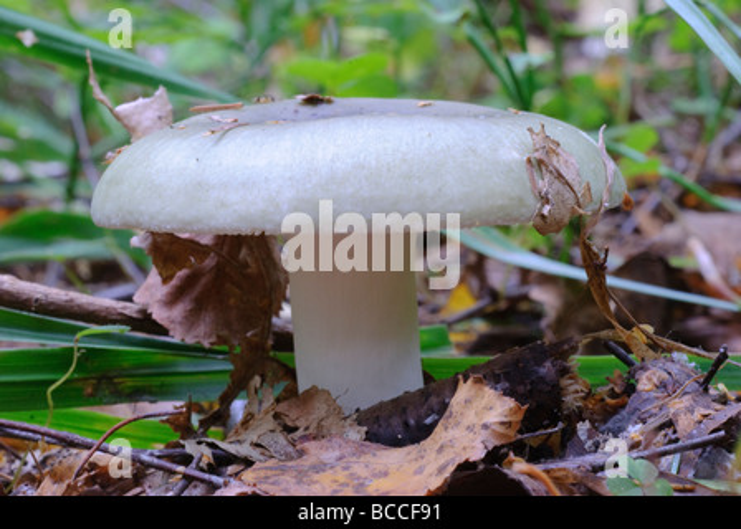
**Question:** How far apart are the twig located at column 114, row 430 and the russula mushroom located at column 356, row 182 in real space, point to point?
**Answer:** ~0.075 metres

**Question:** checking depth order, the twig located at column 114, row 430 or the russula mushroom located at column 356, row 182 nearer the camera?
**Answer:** the russula mushroom

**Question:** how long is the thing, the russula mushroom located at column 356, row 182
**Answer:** ~0.096 metres

